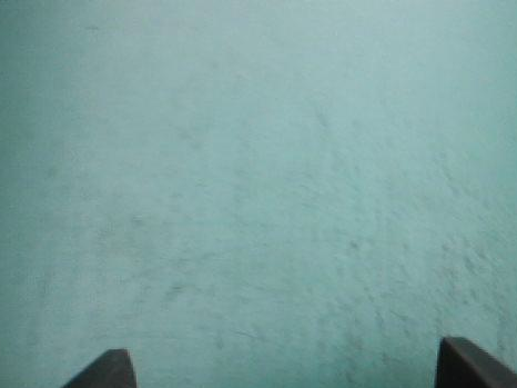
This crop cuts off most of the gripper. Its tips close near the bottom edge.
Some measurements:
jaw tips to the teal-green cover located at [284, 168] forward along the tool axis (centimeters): 22
